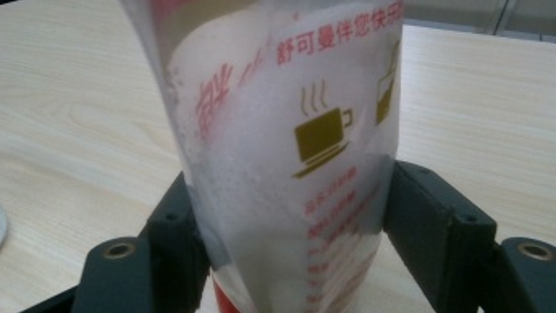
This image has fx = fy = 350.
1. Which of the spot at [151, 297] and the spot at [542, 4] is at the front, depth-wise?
spot at [151, 297]
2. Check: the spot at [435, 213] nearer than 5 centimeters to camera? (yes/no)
no
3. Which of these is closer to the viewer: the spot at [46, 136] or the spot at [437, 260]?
spot at [437, 260]
